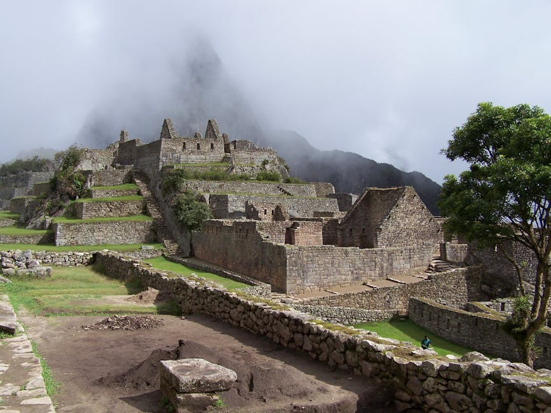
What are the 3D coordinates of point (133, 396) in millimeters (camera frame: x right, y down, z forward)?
(-1814, 2428, 5797)

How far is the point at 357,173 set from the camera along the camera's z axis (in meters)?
56.4

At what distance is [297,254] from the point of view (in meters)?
15.5

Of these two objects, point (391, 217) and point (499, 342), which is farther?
point (391, 217)

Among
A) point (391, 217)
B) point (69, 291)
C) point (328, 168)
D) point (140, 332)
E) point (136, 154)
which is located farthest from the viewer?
point (328, 168)

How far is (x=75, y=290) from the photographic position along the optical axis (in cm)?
1391

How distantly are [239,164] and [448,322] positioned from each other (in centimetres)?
2114

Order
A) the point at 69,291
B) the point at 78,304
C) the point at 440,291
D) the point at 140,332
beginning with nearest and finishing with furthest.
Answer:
the point at 140,332 < the point at 78,304 < the point at 69,291 < the point at 440,291

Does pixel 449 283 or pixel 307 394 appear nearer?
pixel 307 394

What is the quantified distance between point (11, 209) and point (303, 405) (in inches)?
1635

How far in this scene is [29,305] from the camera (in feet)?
36.3

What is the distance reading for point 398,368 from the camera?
5.67m

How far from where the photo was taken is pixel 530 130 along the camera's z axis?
10.8 meters

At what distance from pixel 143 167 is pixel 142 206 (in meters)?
5.34

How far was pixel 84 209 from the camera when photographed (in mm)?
27297

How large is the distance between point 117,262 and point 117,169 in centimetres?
1701

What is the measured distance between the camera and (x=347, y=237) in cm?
2373

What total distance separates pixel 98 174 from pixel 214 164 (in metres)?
8.14

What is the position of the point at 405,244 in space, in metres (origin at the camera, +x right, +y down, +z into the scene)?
(6.62, 1.93, 23.11)

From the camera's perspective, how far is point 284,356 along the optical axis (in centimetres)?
731

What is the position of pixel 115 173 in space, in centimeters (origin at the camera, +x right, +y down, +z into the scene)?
(-1154, -236, 3262)

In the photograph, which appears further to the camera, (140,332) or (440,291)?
(440,291)

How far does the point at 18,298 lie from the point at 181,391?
338 inches
